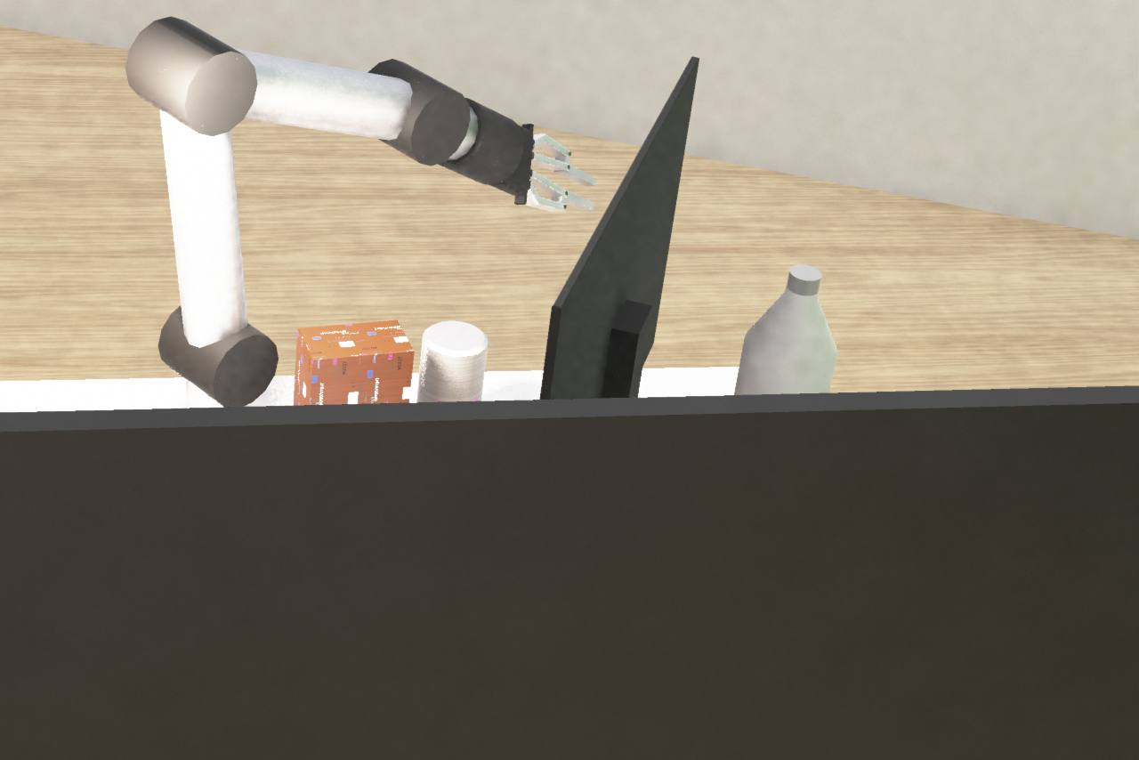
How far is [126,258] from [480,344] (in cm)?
204.0

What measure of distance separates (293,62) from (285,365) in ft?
6.155

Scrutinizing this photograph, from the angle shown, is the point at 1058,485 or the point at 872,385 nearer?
the point at 1058,485

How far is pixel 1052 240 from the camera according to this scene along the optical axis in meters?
4.596

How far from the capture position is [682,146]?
2130 millimetres

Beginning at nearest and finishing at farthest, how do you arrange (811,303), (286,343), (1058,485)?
(1058,485) < (811,303) < (286,343)

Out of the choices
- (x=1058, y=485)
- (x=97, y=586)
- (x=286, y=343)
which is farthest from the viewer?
(x=286, y=343)

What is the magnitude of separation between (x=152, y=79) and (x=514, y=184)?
1.622ft

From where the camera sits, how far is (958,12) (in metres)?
4.467

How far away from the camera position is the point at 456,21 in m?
4.679

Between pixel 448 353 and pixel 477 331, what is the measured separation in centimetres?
5.2

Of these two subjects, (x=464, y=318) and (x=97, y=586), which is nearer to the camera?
(x=97, y=586)

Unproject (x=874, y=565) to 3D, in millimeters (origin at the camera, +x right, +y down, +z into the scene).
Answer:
(199, 121, 1430)

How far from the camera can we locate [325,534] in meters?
1.318

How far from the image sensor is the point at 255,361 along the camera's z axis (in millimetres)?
2083

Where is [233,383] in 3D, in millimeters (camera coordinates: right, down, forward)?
(-318, 3, 2074)

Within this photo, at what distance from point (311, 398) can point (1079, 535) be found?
85.1 cm

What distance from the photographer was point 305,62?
2018mm

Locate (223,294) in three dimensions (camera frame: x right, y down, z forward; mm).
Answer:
(-320, -80, 2029)

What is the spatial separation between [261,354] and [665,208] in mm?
411

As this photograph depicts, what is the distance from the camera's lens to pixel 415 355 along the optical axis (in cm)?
391.3

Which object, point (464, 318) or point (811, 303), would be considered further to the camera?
point (464, 318)

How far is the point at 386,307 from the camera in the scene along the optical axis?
404.4cm
